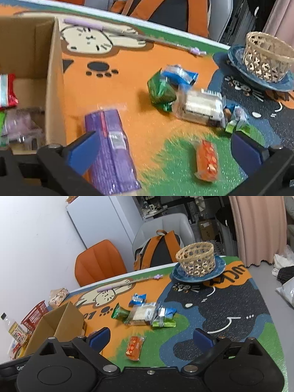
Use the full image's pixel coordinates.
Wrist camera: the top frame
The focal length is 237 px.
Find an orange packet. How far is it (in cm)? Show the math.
Pixel: (206, 160)
Opposite edges: (195, 161), (218, 160)
Apparent size = sqrt((218 - 195)^2 + (161 - 160)^2) = 23 px
Actual size: about 2.6 cm
Distance from the camera = focal length * actual size / apparent size = 237 * 2.6 / 23 = 26.8 cm
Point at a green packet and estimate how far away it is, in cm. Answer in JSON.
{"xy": [161, 91], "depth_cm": 30.7}
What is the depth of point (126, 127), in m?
0.292
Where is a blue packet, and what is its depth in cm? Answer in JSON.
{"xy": [178, 74], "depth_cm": 37.1}
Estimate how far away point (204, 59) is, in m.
0.491
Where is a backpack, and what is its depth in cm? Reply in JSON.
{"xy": [168, 5], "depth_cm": 79.6}
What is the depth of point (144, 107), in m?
0.331
